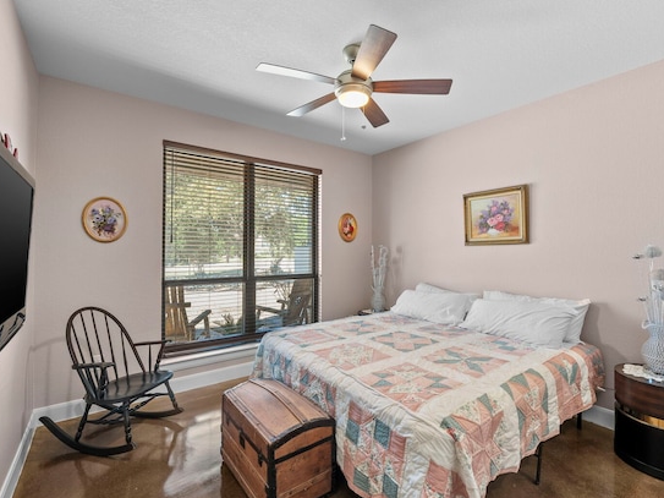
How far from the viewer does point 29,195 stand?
1659mm

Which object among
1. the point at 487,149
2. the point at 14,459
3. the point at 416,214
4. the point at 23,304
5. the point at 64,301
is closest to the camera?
the point at 23,304

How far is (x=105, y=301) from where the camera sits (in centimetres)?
297

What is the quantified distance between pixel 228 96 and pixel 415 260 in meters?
2.70

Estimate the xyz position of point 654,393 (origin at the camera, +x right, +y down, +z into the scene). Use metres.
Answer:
(1.97, 0.88, 1.88)

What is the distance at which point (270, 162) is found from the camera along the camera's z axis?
12.7 ft

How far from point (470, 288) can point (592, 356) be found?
1277 mm

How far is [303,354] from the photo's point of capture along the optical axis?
2303 mm

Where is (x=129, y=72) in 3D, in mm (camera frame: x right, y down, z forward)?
(-1556, -1360, 2693)

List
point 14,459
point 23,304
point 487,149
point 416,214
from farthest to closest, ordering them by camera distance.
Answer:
point 416,214 > point 487,149 > point 14,459 > point 23,304

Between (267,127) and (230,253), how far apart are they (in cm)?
146

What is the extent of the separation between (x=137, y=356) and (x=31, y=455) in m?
0.80

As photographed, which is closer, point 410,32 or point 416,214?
point 410,32

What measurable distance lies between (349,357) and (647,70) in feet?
9.87

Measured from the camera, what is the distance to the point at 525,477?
6.24 feet

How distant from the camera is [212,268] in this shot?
3553 mm

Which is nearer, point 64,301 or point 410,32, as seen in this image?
point 410,32

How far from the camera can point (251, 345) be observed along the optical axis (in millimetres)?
3681

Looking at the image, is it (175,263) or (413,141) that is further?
(413,141)

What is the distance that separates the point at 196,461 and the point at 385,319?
195cm

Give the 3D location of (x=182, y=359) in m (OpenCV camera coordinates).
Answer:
(-1.43, 1.07, 3.30)

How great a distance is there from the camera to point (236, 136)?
3.64 m

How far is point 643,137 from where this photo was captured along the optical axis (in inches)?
91.3
